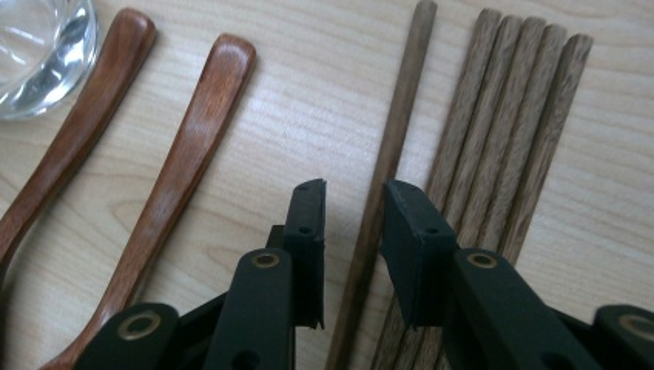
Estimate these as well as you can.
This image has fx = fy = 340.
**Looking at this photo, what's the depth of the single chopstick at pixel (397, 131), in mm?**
Estimated at 118mm.

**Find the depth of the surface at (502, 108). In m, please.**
It's about 0.112m away.

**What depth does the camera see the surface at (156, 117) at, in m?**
About 0.124m.

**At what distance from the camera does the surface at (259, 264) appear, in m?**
0.068m from the camera.

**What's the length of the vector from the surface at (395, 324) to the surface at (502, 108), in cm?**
approx 8.0cm

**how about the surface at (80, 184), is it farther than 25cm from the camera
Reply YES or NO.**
NO

